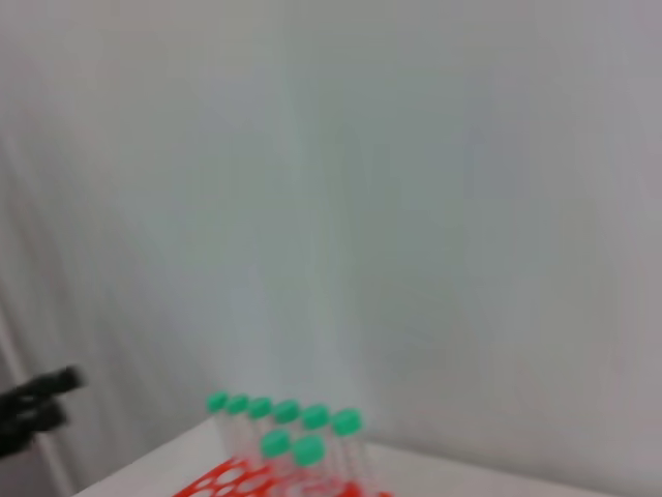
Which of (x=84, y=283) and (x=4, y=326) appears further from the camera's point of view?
(x=4, y=326)

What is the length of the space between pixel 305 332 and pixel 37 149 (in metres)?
0.686

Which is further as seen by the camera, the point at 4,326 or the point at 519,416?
the point at 4,326

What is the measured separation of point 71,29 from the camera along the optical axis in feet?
2.908

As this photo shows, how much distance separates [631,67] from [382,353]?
0.350m

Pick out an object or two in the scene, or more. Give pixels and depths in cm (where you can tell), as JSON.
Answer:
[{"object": "rack", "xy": [238, 481]}, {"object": "tubes", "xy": [280, 419], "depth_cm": 47.6}]

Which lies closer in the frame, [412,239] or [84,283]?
[412,239]

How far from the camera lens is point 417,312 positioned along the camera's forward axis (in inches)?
23.02

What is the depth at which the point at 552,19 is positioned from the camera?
1.395 feet

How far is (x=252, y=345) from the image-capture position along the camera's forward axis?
2.626 feet

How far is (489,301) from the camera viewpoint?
52.6cm

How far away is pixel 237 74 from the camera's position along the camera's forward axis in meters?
0.661

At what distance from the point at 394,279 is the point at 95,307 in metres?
0.736

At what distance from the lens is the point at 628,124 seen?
0.413m

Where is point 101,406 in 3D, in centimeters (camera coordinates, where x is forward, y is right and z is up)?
(126.8, -47.3, -31.4)

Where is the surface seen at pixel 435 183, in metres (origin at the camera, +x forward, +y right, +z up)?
(0.527, 0.083, 0.056)

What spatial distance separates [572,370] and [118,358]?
86.9 cm

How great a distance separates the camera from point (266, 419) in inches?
19.83
